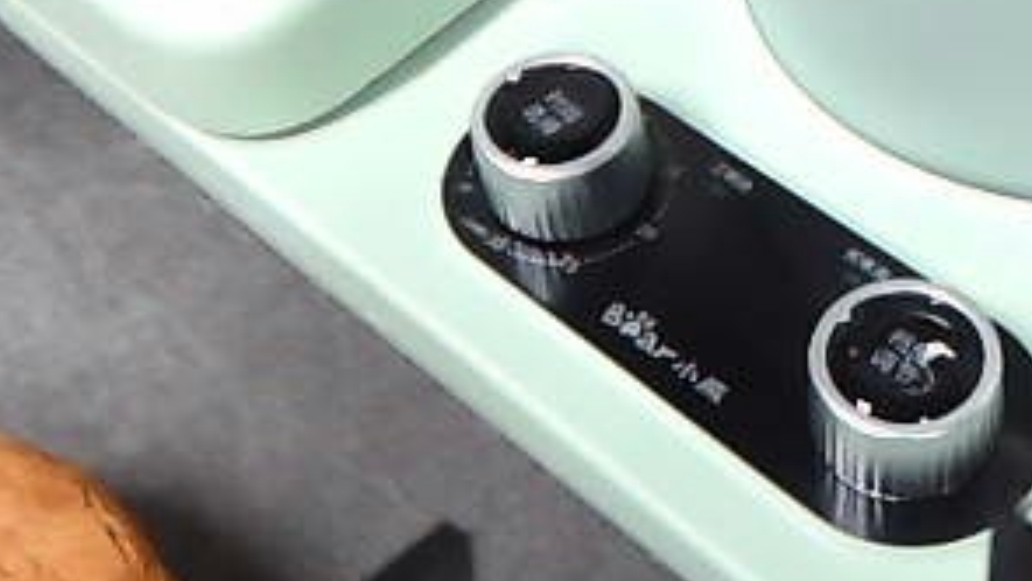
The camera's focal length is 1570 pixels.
<question>To hold on to the knob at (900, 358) with a single half-width crop, which side should I cut away, left or right?</question>
<answer>left</answer>
<question>With x increasing rightward, is the step dx from the image centre to the knob positive?</question>
<answer>yes</answer>
